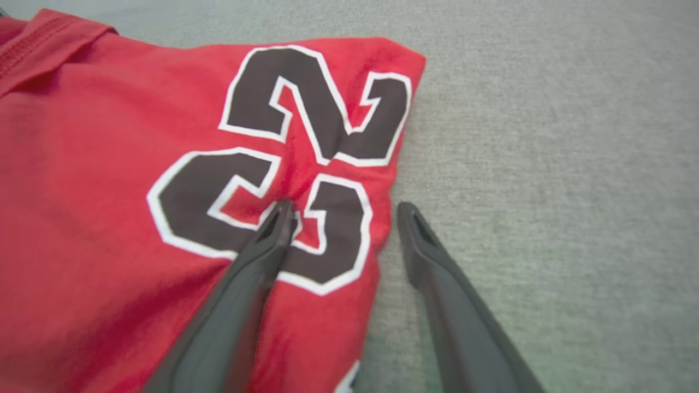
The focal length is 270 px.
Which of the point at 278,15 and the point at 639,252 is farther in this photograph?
the point at 278,15

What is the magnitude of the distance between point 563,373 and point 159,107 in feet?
0.55

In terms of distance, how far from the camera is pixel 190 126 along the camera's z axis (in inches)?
4.20

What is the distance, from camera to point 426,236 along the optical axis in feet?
0.29

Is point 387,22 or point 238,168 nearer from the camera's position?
point 238,168

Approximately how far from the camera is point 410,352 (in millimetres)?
77

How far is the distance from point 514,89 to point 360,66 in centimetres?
7.4

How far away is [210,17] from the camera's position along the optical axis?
219 mm

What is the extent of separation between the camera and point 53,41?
0.12 m

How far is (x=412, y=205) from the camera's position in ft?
0.32

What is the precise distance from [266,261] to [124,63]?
0.425ft

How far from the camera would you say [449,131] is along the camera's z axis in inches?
4.52

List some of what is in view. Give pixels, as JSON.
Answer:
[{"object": "garment", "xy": [110, 191]}]

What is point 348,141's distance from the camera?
0.342ft

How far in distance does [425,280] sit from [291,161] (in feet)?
0.21

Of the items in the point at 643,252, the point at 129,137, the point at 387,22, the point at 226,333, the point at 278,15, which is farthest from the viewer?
the point at 278,15

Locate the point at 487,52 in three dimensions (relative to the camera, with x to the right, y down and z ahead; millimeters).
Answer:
(75, -76, 141)

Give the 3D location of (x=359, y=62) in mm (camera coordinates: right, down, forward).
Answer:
(5, -55, 111)
